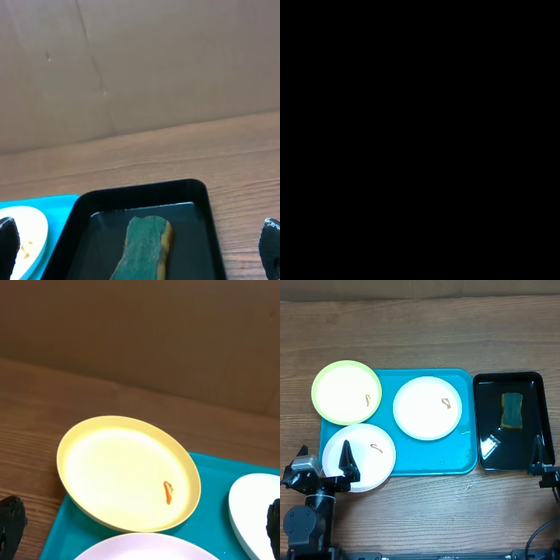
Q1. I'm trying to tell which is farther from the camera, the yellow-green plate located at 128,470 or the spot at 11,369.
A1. That's the spot at 11,369.

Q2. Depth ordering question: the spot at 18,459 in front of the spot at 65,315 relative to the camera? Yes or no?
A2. yes

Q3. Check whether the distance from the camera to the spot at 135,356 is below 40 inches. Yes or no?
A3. yes

